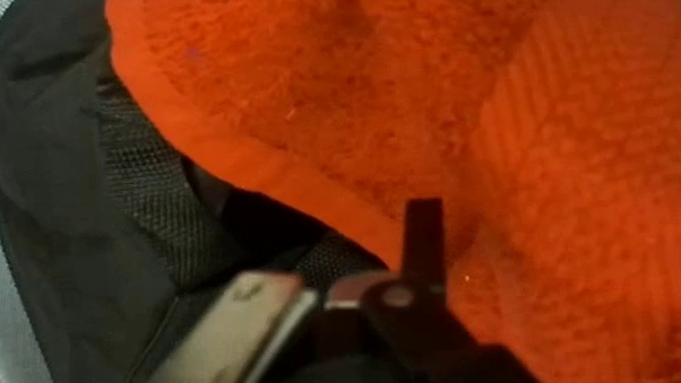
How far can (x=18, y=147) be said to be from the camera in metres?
0.291

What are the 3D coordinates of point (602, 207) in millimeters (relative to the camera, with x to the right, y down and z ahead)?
(52, 3, 159)

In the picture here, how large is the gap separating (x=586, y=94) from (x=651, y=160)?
0.020 meters

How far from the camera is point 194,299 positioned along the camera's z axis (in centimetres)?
28.4

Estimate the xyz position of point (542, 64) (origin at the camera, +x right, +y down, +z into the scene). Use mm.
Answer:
(43, -27, 174)

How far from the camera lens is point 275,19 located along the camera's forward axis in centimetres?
19.7

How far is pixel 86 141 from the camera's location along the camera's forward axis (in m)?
0.272

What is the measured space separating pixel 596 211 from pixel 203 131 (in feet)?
0.328

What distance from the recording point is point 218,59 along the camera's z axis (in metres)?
0.205

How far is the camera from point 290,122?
20.7cm

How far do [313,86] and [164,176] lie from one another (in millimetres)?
87

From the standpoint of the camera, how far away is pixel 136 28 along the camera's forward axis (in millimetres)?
215

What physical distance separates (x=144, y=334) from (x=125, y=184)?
0.054m

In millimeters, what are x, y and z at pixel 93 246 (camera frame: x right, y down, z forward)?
(-80, 18, 289)

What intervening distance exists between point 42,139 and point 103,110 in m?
0.029

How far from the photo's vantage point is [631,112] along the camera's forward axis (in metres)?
0.169

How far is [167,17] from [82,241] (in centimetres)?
10.9

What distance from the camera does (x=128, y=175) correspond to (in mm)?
272
